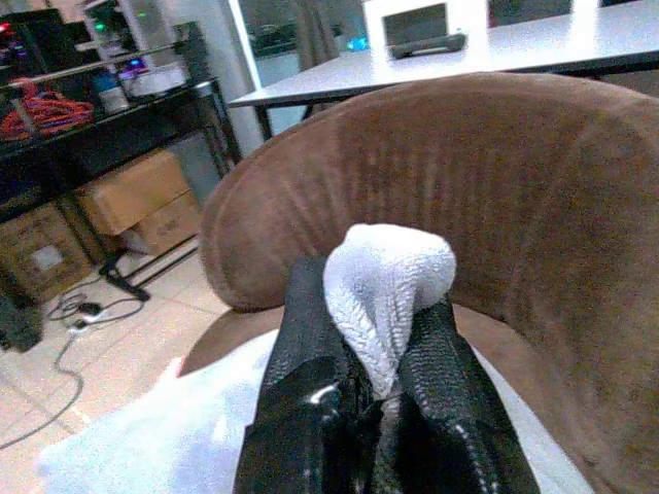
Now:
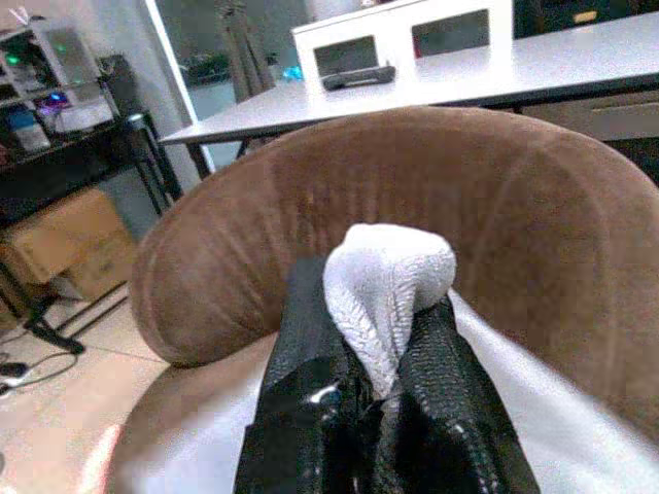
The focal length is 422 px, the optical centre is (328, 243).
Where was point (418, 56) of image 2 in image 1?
[492, 25]
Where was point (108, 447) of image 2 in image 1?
[174, 372]
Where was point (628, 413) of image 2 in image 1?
out of view
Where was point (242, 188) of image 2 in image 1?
[307, 148]
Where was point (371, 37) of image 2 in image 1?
[443, 5]
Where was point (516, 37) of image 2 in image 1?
[602, 5]
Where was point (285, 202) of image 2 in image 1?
[347, 162]
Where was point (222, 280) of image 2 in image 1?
[283, 233]
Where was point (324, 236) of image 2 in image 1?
[383, 197]
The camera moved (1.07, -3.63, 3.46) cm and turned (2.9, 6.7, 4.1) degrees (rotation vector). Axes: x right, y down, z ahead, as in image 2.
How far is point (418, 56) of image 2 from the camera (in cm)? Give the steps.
Same point in image 1: (492, 25)
Lens distortion: small
Without the rotation = (492, 25) rotated by (-2.9, -6.7, -4.1) degrees = (420, 50)
Disparity in y = 50 - 56 = -6 px, too small to triangulate
Estimated depth ~ 137.3 cm
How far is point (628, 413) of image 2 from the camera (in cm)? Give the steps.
Same point in image 1: out of view, so can't triangulate
Estimated depth ~ 35.5 cm
